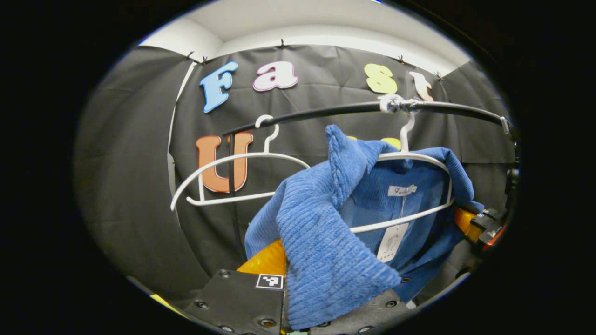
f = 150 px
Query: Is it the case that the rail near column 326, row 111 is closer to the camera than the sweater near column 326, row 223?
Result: Nope.
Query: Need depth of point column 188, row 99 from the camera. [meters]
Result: Approx. 0.560 meters.
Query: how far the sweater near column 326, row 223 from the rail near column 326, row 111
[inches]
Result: Approx. 7.4 inches.
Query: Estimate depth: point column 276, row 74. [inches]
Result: Approx. 21.8 inches.
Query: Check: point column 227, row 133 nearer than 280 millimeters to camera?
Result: Nope.
